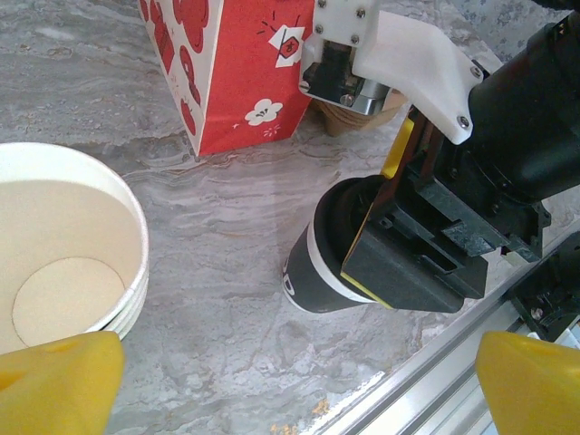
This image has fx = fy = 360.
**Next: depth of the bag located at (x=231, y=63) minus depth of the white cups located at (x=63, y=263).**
Just about 0.038 m.

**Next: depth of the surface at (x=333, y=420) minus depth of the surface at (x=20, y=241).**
Just about 0.106 m.

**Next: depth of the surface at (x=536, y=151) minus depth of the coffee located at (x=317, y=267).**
Just about -0.105 m.

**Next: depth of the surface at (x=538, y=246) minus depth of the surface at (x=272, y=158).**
Just about -0.240 m.

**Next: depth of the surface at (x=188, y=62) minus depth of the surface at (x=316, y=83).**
Just about 0.137 m.

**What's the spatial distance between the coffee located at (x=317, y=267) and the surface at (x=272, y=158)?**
approx 0.181 m

